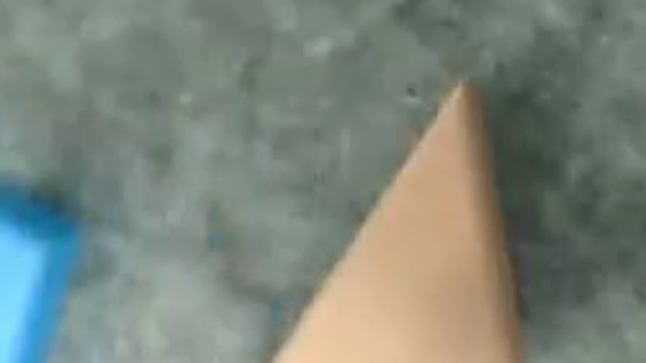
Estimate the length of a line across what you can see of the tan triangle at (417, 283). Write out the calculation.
Real size ≈ 2.6 cm
Opposite edges: (353, 241), (521, 352)
Apparent size = √((521 - 353)² + (352 - 241)²) = 201 px
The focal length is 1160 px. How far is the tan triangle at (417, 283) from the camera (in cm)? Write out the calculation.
Depth = focal length × real size / apparent size = 1160 × 2.6 / 201 = 15.0 cm
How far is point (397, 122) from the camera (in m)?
0.15
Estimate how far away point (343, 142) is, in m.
0.15
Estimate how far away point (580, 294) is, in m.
0.15
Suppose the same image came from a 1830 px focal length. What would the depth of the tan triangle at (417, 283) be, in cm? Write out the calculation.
Depth = focal length × real size / apparent size = 1830 × 2.6 / 201 = 23.7 cm
